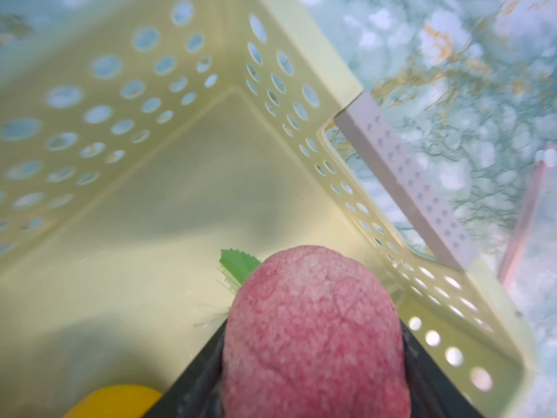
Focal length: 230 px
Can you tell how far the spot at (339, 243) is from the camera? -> Approximately 0.160 m.
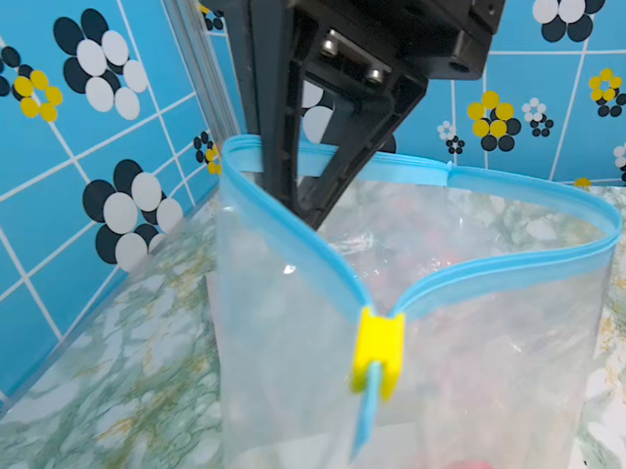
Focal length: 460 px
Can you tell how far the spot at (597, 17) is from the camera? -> Approximately 0.599 m.
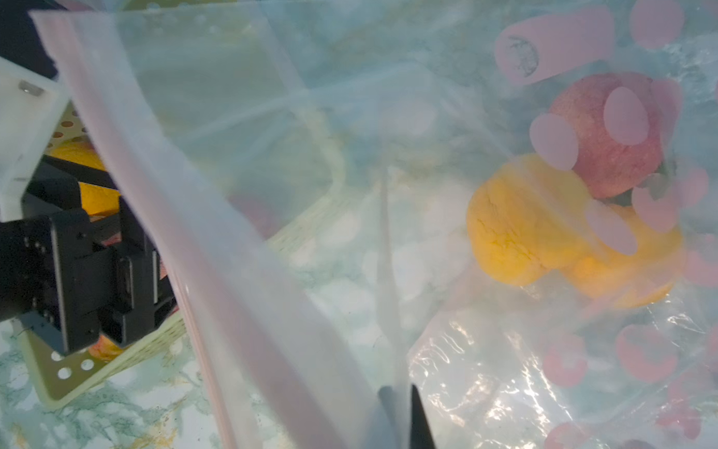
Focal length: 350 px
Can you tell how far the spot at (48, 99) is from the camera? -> Approximately 0.160 m.
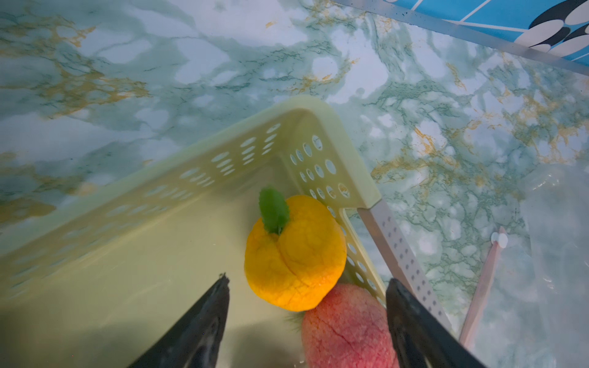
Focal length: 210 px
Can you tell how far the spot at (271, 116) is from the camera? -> Approximately 0.100 m.
